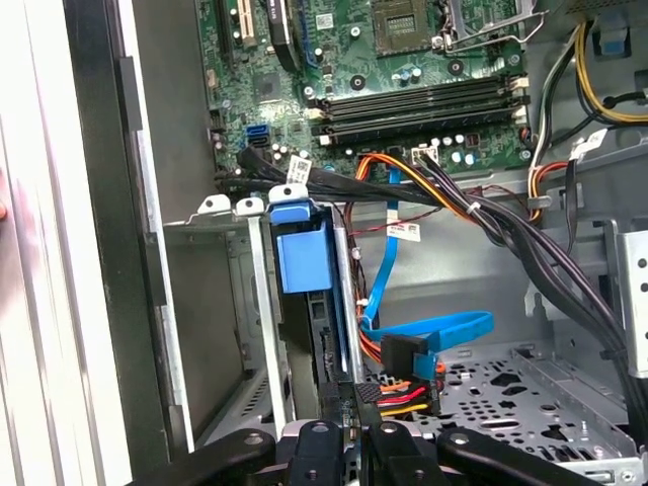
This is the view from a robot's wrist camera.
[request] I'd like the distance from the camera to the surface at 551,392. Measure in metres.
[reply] about 0.246m
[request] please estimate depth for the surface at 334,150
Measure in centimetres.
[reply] about 31.1cm
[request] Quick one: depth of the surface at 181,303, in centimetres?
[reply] about 23.2cm
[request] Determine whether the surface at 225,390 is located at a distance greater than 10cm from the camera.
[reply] yes
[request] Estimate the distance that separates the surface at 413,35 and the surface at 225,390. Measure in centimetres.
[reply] about 29.7cm
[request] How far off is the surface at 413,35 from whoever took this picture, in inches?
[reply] about 12.0in
